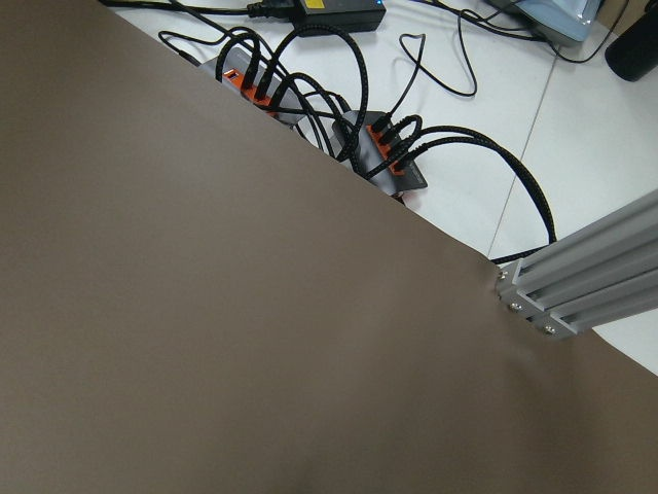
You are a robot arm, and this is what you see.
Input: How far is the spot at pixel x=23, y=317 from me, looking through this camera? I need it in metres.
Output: 0.258
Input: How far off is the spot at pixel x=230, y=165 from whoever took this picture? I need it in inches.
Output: 13.5
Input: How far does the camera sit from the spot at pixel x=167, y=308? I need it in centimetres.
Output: 28.7
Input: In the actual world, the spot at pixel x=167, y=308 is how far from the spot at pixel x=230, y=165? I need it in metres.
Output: 0.114
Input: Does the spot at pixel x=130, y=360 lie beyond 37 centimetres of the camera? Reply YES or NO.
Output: NO.
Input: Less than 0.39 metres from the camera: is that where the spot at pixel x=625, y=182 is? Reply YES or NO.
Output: NO.
